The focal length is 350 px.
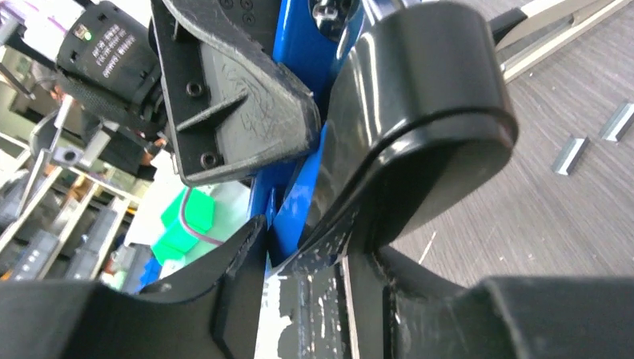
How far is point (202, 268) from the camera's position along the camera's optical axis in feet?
0.287

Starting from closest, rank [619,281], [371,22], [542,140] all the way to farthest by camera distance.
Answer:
[619,281]
[371,22]
[542,140]

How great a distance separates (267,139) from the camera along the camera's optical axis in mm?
105

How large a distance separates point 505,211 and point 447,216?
0.187 ft

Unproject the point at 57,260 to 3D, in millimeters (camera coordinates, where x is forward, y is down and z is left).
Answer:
(3483, 833, 2662)

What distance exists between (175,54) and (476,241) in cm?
29.6

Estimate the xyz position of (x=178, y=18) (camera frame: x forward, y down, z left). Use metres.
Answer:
(0.120, -0.057, 0.048)

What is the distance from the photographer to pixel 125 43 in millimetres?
205

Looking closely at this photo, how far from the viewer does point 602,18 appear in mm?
344

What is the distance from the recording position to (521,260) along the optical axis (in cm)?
28.5

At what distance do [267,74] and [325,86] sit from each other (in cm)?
1.7

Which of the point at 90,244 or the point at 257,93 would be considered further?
the point at 90,244

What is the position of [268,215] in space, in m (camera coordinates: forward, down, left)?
(0.137, 0.014, 0.019)

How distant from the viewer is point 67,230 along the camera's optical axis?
362.4cm

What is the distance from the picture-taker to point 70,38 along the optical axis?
19.7 cm

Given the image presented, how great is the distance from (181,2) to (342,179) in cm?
10.3

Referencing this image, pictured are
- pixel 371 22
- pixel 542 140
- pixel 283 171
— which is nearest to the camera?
pixel 371 22

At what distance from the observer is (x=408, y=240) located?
0.382 metres

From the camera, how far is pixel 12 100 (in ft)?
12.565

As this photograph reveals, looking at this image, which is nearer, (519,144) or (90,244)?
(519,144)

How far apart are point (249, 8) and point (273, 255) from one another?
11.6cm

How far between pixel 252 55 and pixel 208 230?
30.11 inches

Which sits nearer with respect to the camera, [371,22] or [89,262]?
[371,22]
